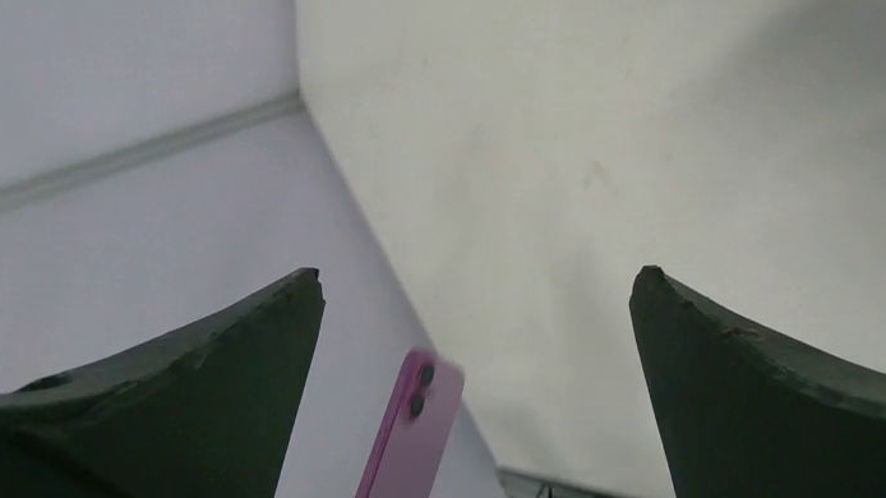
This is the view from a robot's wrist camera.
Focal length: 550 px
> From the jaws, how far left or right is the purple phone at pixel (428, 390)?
left: 30 mm
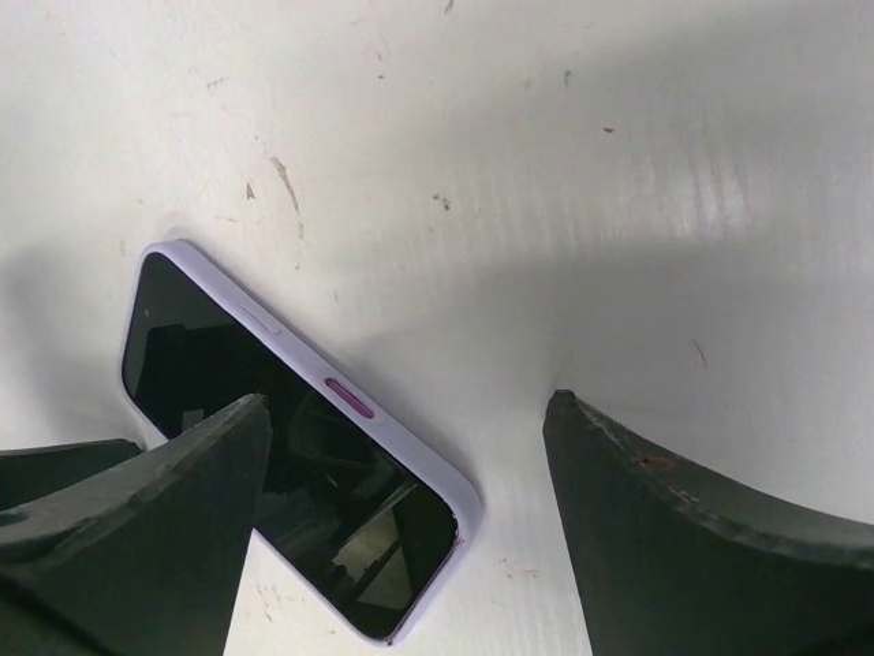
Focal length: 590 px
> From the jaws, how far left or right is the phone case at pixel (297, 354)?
left: 38 mm
